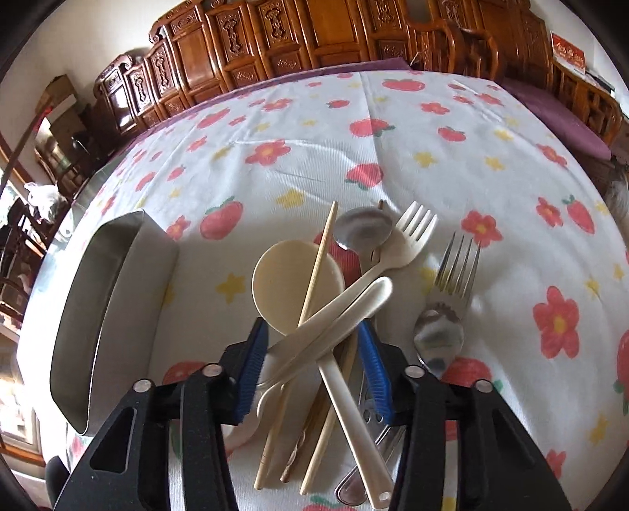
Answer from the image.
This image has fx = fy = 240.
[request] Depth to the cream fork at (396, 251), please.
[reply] Close to 15.9cm.
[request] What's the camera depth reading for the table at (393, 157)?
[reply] Roughly 21.3cm from the viewpoint.
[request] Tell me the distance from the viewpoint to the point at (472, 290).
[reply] Approximately 13.3cm.
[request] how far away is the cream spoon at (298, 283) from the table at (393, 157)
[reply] It comes to 16.2cm.
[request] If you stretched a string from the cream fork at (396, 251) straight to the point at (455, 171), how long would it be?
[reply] Somewhere around 11.4cm.
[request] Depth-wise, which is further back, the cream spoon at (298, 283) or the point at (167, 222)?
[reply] The more distant is the point at (167, 222).
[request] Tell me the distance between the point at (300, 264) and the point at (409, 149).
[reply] roughly 17.3cm
